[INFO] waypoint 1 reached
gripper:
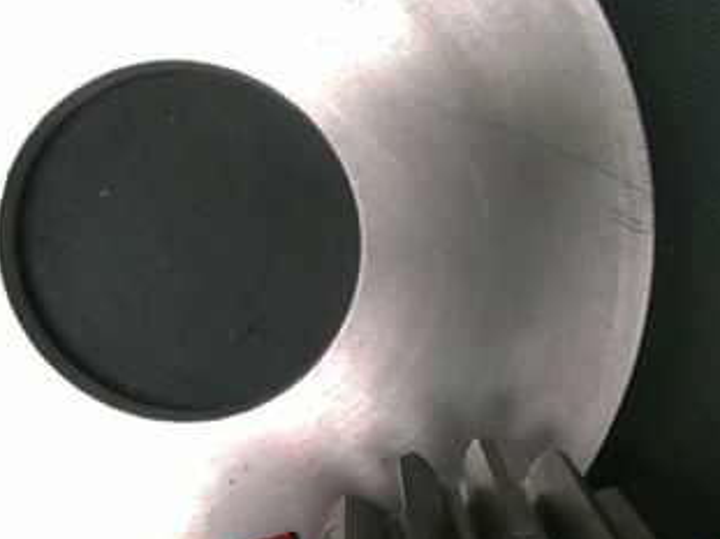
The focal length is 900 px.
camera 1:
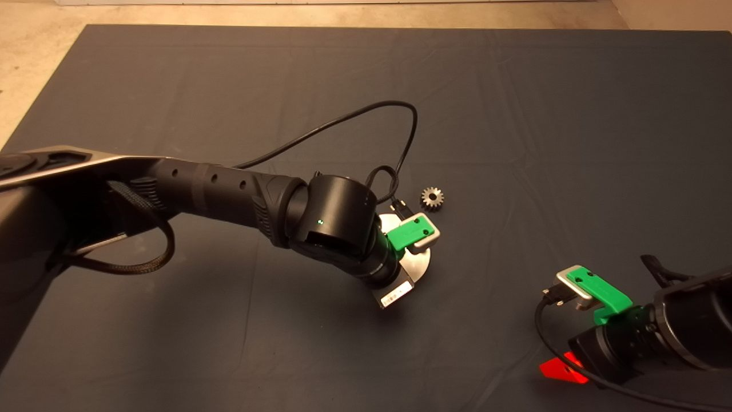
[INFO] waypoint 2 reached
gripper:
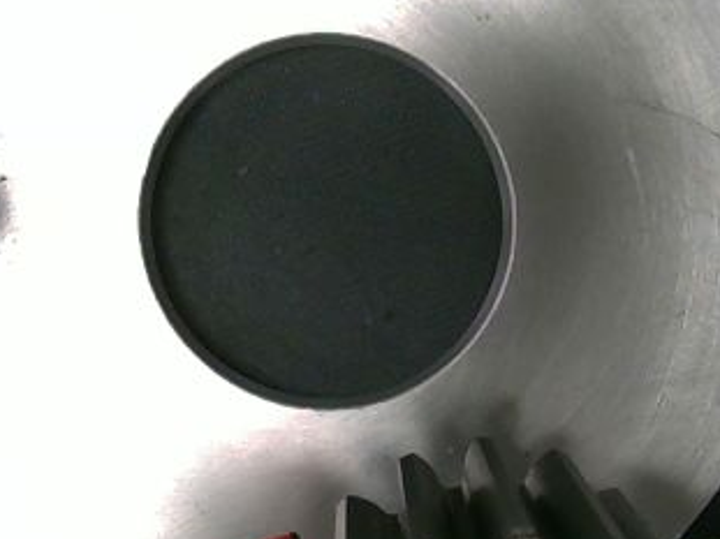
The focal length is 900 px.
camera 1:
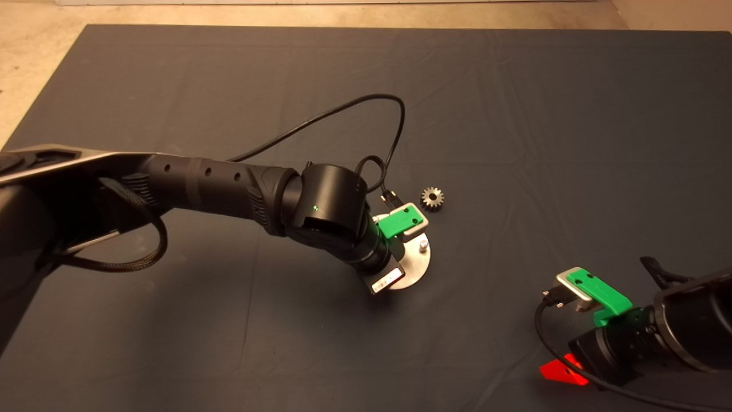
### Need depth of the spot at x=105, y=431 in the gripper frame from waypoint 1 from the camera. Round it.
Roughly 0.13 m from the viewpoint.

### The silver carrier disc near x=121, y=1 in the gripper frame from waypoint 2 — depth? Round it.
Roughly 0.12 m.

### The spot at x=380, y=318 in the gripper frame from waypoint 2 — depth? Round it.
Roughly 0.13 m from the viewpoint.

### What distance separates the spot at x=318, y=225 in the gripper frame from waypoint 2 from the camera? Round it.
I'd estimate 0.13 m.

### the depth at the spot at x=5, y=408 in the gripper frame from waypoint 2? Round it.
Close to 0.12 m.

